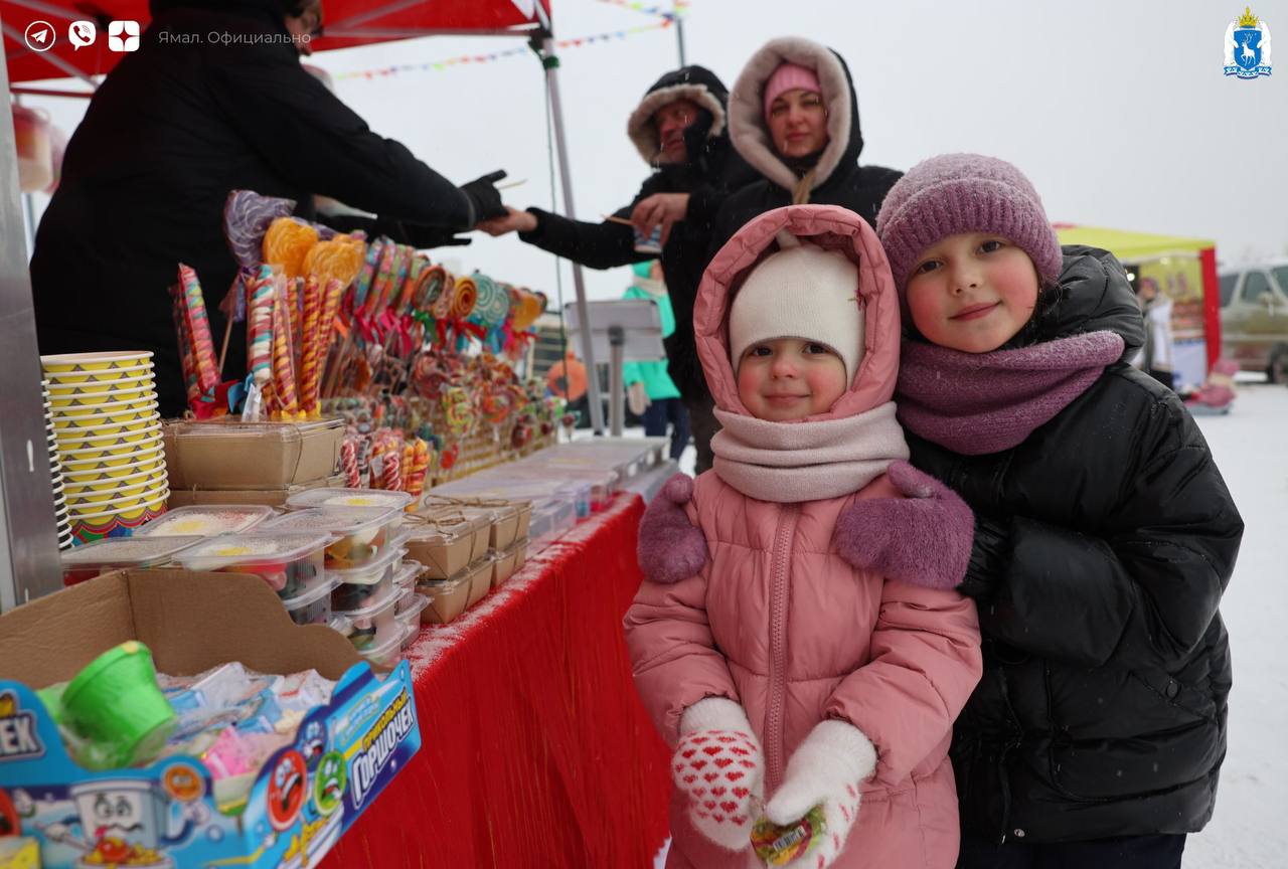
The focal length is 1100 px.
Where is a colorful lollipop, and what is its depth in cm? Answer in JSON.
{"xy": [311, 348], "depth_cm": 150.9}
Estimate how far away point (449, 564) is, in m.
1.33
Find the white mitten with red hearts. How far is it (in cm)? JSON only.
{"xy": [718, 771], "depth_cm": 102.3}
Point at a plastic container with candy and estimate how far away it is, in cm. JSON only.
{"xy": [266, 559], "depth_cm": 100.2}
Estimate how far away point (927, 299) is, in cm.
118.9
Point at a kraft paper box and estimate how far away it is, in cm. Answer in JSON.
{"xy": [250, 454], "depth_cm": 125.7}
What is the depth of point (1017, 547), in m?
1.09
